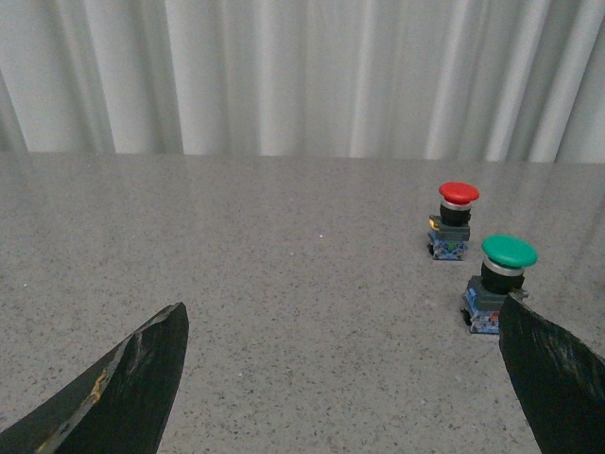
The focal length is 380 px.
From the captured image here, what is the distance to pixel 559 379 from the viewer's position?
0.255ft

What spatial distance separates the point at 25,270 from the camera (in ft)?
1.244

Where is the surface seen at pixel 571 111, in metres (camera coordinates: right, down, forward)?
(0.473, -0.213, 0.655)

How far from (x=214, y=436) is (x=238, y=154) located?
1.886ft

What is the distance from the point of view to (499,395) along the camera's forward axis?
0.252 meters

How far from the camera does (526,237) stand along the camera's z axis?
1.447 ft

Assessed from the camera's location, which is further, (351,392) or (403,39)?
(403,39)

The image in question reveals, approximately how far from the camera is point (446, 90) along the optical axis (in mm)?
627

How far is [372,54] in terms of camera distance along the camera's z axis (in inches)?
23.90

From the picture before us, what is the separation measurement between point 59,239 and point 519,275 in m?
0.467

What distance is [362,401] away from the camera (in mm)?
247

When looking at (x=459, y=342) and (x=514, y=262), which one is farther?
(x=459, y=342)

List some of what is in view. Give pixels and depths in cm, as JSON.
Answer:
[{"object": "green button", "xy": [500, 285], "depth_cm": 27.7}, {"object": "red button", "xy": [454, 220], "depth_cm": 37.5}]

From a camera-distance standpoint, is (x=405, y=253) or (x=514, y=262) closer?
(x=514, y=262)

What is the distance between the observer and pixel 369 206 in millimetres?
510

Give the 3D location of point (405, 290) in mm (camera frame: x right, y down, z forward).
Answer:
(96, 54, 350)

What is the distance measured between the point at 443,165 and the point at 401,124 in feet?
0.346

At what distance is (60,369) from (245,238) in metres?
0.218
